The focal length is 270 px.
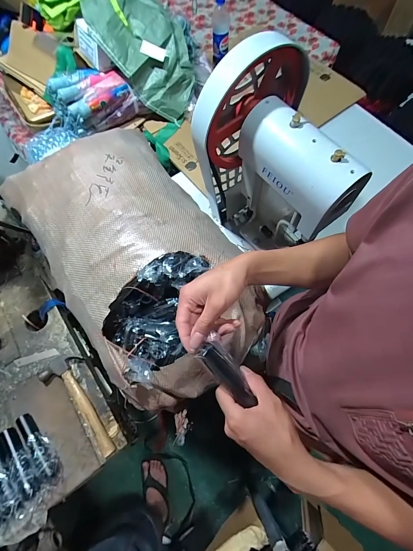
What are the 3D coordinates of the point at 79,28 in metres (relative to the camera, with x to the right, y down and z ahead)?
(-0.356, -0.692, 0.763)

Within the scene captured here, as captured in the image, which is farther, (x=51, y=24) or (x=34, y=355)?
(x=51, y=24)

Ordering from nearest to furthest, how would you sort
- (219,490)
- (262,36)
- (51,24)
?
(262,36)
(51,24)
(219,490)

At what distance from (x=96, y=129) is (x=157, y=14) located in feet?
1.246

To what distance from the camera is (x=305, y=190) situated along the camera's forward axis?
19.40 inches

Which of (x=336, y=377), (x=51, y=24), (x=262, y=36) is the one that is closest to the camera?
(x=336, y=377)

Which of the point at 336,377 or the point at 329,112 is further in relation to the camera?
the point at 329,112

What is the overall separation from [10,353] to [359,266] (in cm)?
74.7

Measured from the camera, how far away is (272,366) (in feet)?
1.736

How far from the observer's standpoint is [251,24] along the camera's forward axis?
4.045ft

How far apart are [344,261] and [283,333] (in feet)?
0.541

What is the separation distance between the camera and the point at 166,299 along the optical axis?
0.614 m

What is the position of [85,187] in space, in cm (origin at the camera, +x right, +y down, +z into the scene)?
(-27.2, -19.9, 61.4)

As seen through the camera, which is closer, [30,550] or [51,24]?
[30,550]

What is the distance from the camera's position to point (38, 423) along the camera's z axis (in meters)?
0.588

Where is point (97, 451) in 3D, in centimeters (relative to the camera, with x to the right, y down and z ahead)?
(-22.4, 36.2, 56.0)

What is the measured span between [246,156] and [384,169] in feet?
2.661

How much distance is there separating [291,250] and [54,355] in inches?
22.97

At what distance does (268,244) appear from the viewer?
783mm

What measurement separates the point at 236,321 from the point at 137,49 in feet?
2.859

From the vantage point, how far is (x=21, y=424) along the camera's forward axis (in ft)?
1.852

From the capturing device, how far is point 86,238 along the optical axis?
58.4 centimetres

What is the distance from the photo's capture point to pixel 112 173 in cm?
62.8
